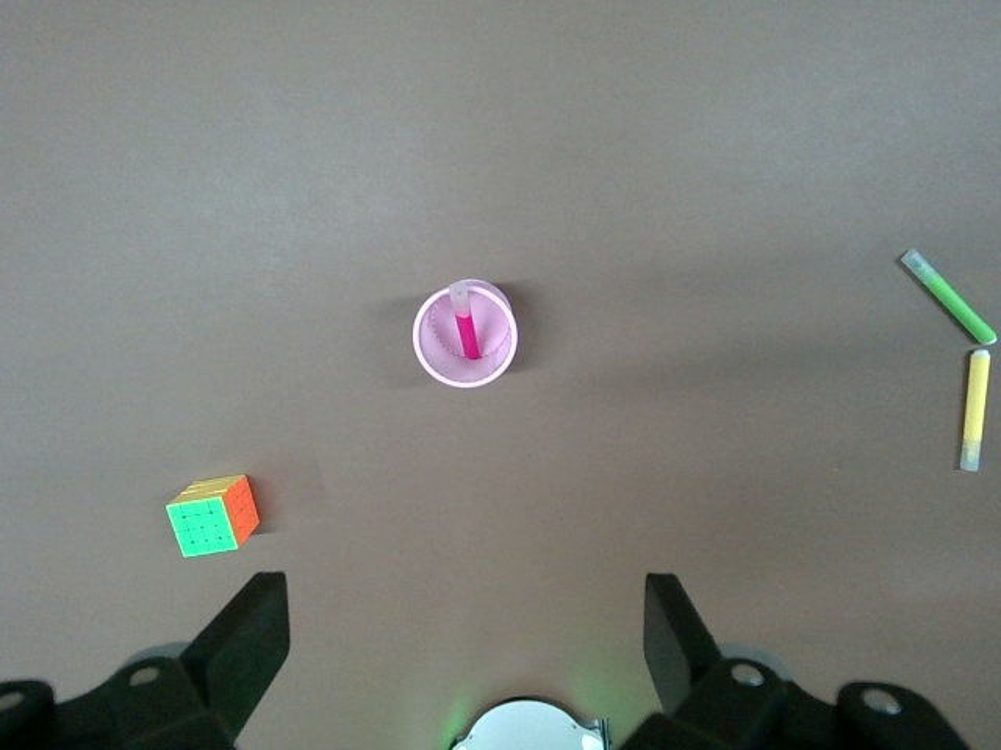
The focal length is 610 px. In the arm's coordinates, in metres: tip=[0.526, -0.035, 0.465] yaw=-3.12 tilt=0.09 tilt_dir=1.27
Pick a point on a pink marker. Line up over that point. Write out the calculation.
Pink marker: at (460, 289)
Going straight down, the gripper lands at: (508, 361)
Error right in the image ≈ -0.038 m
Error up in the image ≈ 0.077 m
Image right, in the arm's axes = (cos(yaw), sin(yaw)) = (cos(-3.12), sin(-3.12)) = (-1.000, -0.022)
Image up, in the arm's axes = (-sin(yaw), cos(yaw)) = (0.022, -1.000)
Move = error right · image right + error up · image up = -0.038 · (-1.000, -0.022) + 0.077 · (0.022, -1.000) = (0.040, -0.076) m
New position = tip + move = (0.526, -0.035) + (0.040, -0.076) = (0.566, -0.111) m
Length of the move = √(0.040² + (-0.076)²) = 0.086 m
Lined up before moving (within 0.02 m)? 0.086 ≥ 0.02, so no
